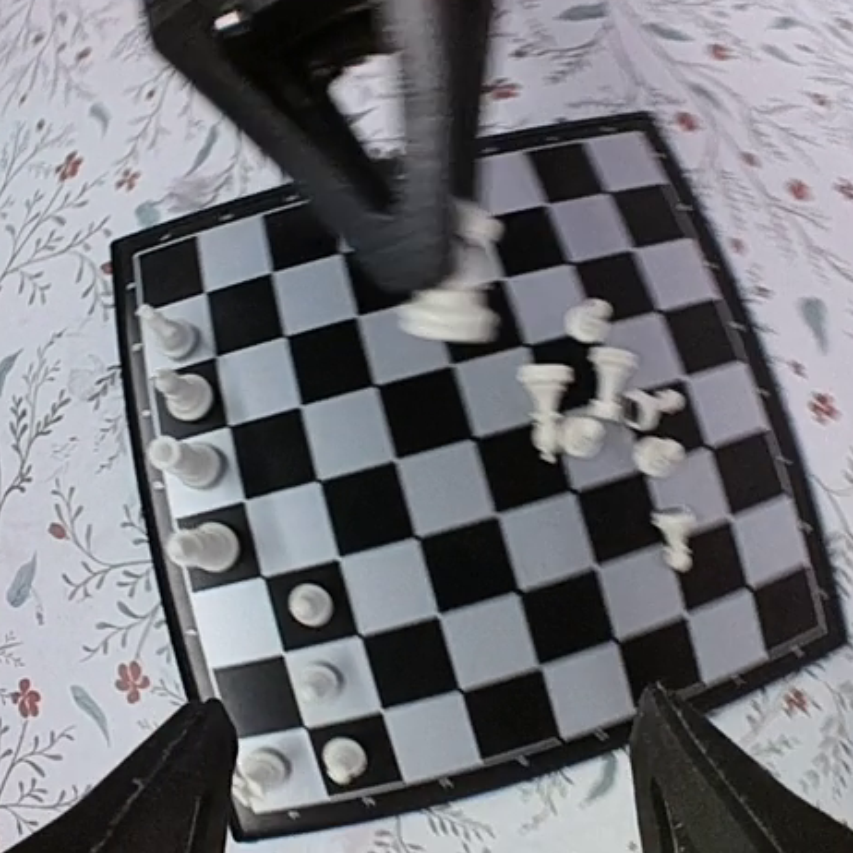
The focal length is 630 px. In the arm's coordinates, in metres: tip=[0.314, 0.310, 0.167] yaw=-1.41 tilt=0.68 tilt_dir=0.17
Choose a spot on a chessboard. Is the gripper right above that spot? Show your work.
Chessboard: pixel (512, 608)
Where the gripper would land: (430, 635)
Gap right in the image: about 0.032 m
Gap up in the image: about 0.010 m
Image right, in the arm's axes = (cos(yaw), sin(yaw)) = (cos(-1.41), sin(-1.41)) = (0.160, -0.987)
Image up, in the arm's axes = (-sin(yaw), cos(yaw)) = (0.987, 0.160)
Move = gap right * image right + gap up * image up = 0.032 * (0.160, -0.987) + 0.010 * (0.987, 0.160) = (0.015, -0.030) m
Target = tip + move = (0.314, 0.310) + (0.015, -0.030) = (0.329, 0.280) m
Length of the move = sqrt(0.015^2 + (-0.030)^2) = 0.034 m
Lined up (within 0.02 m)? 0.034 >= 0.02, so no
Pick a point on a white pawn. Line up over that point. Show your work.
White pawn: pixel (187, 396)
Where the gripper would land: (430, 635)
Gap right in the image: about -0.095 m
Gap up in the image: about 0.093 m
Image right, in the arm's axes = (cos(yaw), sin(yaw)) = (cos(-1.41), sin(-1.41)) = (0.160, -0.987)
Image up, in the arm's axes = (-sin(yaw), cos(yaw)) = (0.987, 0.160)
Move = gap right * image right + gap up * image up = -0.095 * (0.160, -0.987) + 0.093 * (0.987, 0.160) = (0.077, 0.109) m
Target = tip + move = (0.314, 0.310) + (0.077, 0.109) = (0.391, 0.419) m
Length of the move = sqrt(0.077^2 + 0.109^2) = 0.133 m
Lined up to begin with (within 0.02 m)? 0.133 >= 0.02, so no
